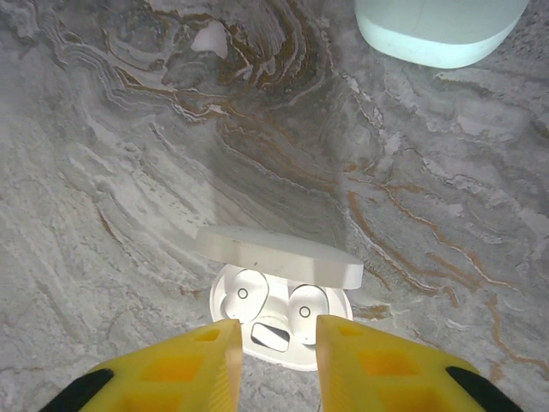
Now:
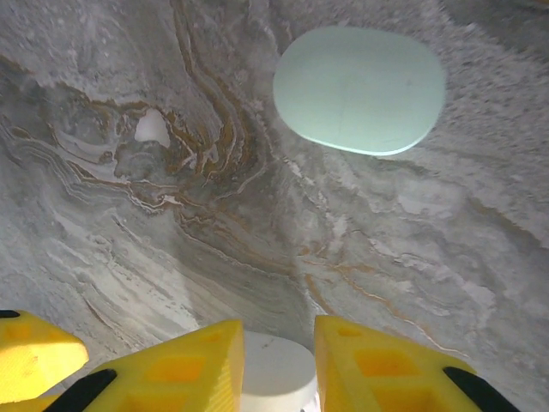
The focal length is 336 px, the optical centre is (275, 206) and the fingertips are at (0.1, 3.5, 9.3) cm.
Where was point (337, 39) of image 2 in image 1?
out of view
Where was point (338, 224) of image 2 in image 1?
[391, 141]
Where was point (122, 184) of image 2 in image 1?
[167, 91]
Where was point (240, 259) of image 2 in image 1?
[279, 173]
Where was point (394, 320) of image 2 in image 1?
[439, 246]
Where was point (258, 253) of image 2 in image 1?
[300, 168]
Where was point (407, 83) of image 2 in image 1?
out of view
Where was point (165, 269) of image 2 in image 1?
[194, 181]
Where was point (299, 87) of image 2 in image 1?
out of view
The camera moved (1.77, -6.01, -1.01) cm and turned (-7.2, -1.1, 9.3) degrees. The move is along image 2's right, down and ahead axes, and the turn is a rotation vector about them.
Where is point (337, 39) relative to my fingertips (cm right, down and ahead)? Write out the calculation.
In image 1: out of view, so can't triangulate
Estimated depth ≈ 11.4 cm
Right of the camera = (x − centre x) × depth / focal length = (337 − 275) × 11.4 / 336 = 2.1 cm
Down from the camera = (y − centre y) × depth / focal length = (39 − 206) × 11.4 / 336 = -5.7 cm
From the fingertips = (right, down, depth) − fingertips = (2.1, -5.7, 11.4) − (0.1, 3.5, 9.3) = (2.0, -9.2, 2.1) cm
Is that point where the fingertips would close? no
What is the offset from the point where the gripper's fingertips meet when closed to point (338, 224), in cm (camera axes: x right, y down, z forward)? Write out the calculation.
In image 1: (391, 141)
Lens distortion: small
Corrected for the turn = (391, 141) rotated by (7.2, 1.1, -9.3) degrees = (387, 76)
Shift in y = 76 − 224 = -148 px
Pixels from centre = 76 − 206 = -130 px
Depth = (focal length × move down − pixels from centre × move ahead) / shift = (336 × (-6.01) − (-130) × (-1.01)) / (-148) = (-2019.36 − 131.3) / (-148) = -2150.66 / (-148) = 14.5 cm
Right of the camera = (x − centre x) × depth / focal length = (338 − 275) × 14.5 / 336 = 2.7 cm
Down from the camera = (y − centre y) × depth / focal length = (224 − 206) × 14.5 / 336 = 0.8 cm
From the fingertips = (right, down, depth) − fingertips = (2.7, 0.8, 14.5) − (0.1, 3.5, 9.3) = (2.6, -2.7, 5.2) cm
Is that point where the fingertips would close? no
